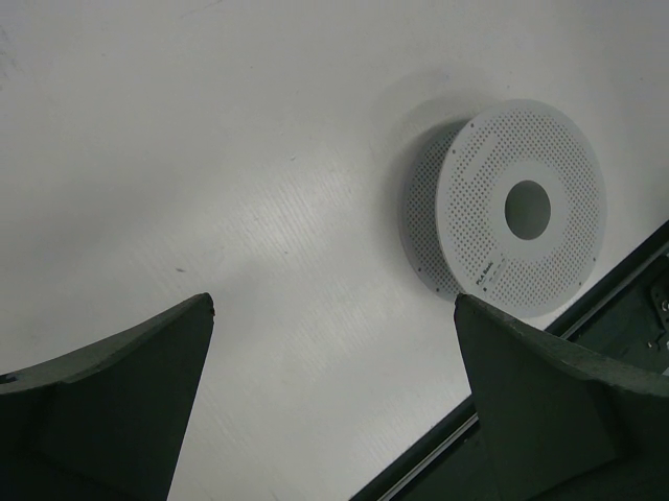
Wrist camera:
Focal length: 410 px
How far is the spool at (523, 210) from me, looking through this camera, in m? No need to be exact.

Around 0.40 m

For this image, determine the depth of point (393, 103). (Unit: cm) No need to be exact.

Around 39 cm

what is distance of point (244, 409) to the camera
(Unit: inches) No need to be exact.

Around 14 in

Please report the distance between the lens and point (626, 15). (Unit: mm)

Around 490 mm

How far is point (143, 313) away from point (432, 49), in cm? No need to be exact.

Around 36 cm

